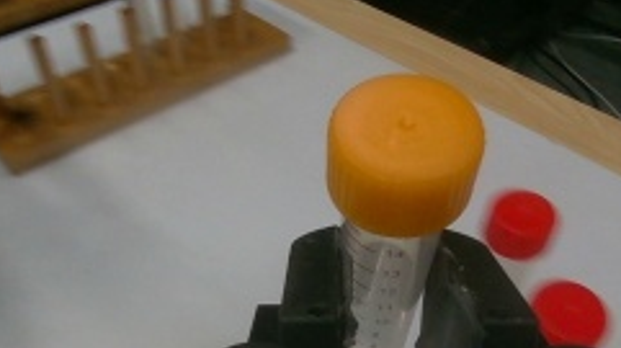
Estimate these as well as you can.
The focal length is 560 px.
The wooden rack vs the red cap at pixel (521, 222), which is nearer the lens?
The red cap
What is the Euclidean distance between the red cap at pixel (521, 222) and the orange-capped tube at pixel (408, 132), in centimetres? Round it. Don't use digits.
Twelve centimetres
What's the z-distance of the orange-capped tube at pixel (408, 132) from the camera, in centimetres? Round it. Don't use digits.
Six centimetres
